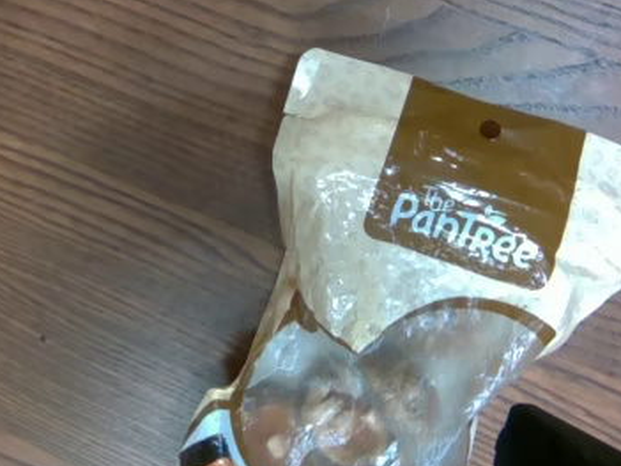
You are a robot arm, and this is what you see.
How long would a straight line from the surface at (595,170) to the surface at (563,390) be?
0.105 meters.
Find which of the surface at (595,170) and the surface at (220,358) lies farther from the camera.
The surface at (220,358).
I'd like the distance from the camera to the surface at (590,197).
0.229 meters.
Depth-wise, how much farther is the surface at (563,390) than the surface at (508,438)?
0.178 meters.
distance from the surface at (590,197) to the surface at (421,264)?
0.064 meters.
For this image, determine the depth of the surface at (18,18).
0.253 meters.
